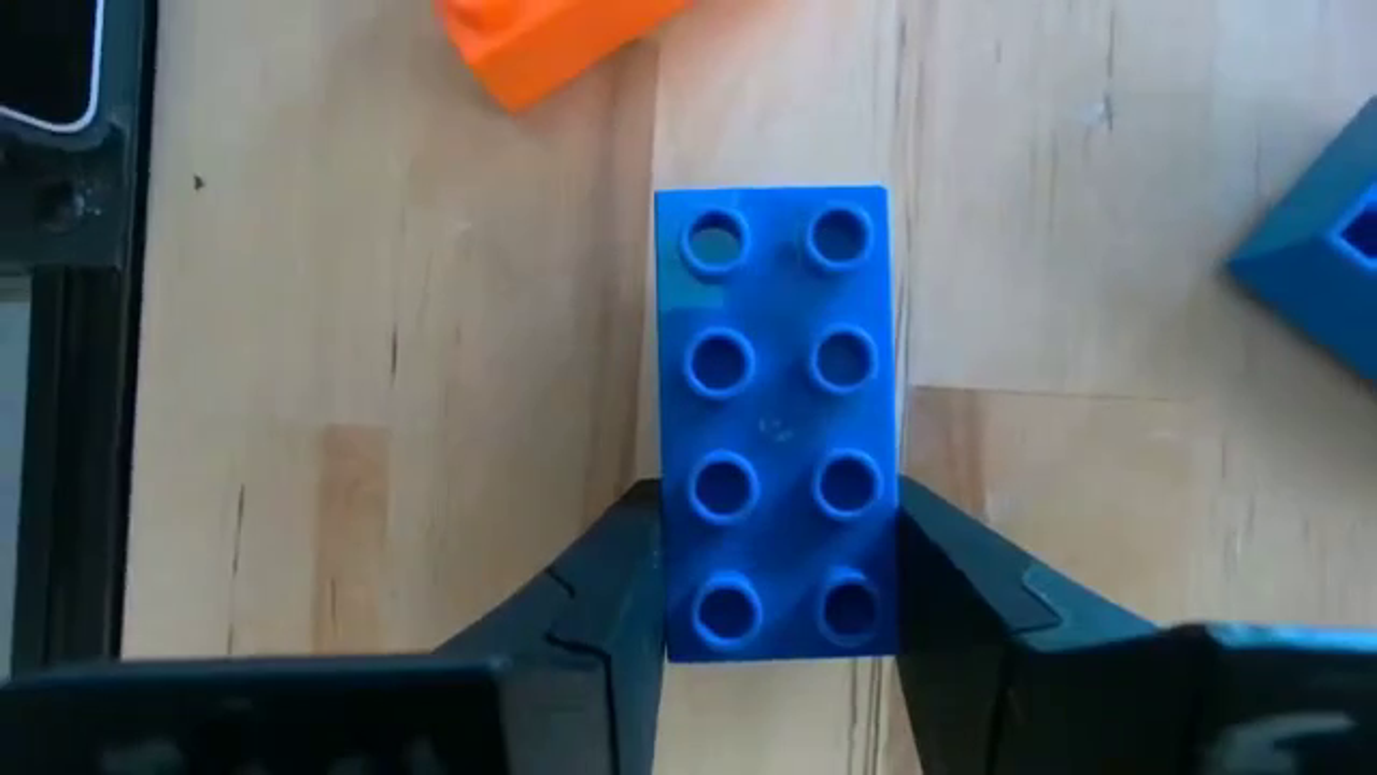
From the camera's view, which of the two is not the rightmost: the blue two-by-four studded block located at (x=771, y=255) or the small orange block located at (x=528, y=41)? The small orange block.
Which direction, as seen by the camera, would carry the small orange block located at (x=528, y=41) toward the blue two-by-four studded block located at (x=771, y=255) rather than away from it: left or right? Right.
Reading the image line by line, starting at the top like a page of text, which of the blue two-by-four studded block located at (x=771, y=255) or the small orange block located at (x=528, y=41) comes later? The blue two-by-four studded block.
